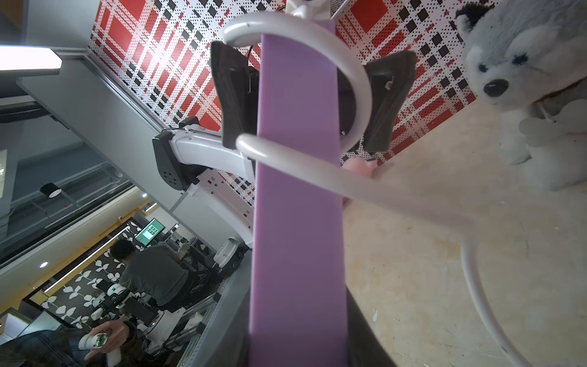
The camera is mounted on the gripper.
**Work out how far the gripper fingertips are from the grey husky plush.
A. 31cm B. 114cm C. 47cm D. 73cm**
A. 31cm

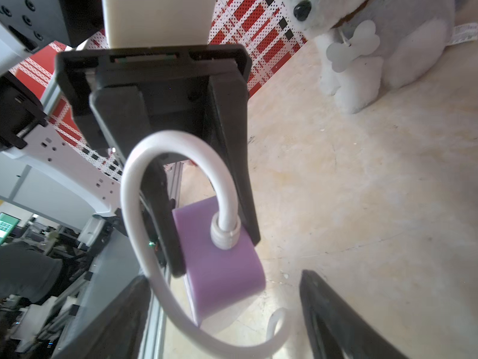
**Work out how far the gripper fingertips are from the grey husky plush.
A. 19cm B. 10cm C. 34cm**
C. 34cm

